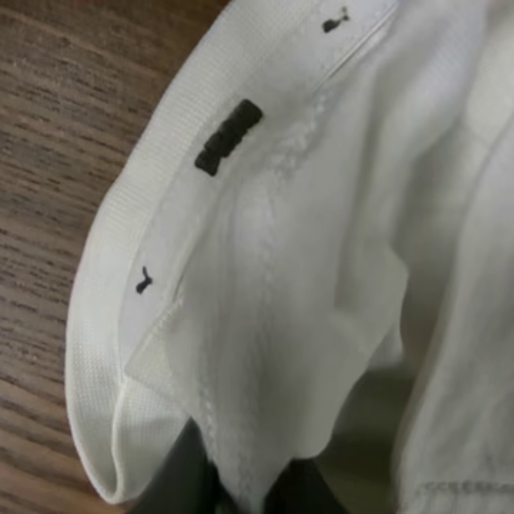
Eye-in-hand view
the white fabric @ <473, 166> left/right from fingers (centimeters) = 4.4 to the right
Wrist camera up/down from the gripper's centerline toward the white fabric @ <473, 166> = up
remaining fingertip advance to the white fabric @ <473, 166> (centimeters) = 1.5
